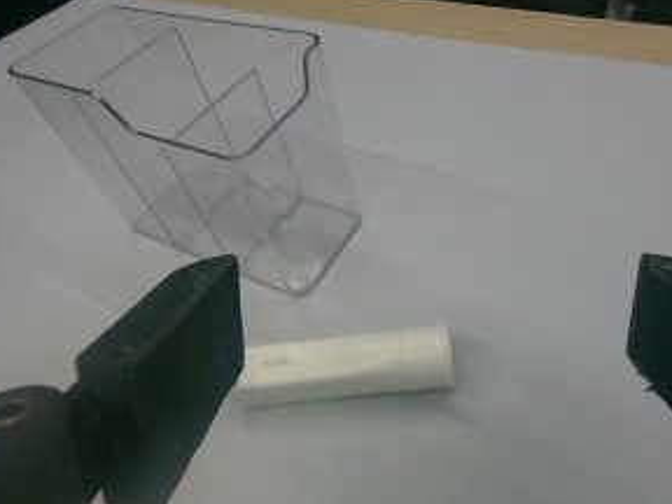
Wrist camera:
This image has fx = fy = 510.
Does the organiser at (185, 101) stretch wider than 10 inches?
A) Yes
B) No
B) No
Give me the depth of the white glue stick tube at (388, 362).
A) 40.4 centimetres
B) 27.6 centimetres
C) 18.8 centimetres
C) 18.8 centimetres
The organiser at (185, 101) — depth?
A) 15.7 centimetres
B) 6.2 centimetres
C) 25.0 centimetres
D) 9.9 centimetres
C) 25.0 centimetres
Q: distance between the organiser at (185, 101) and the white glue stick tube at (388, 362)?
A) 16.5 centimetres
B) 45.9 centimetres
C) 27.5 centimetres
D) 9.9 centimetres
A) 16.5 centimetres
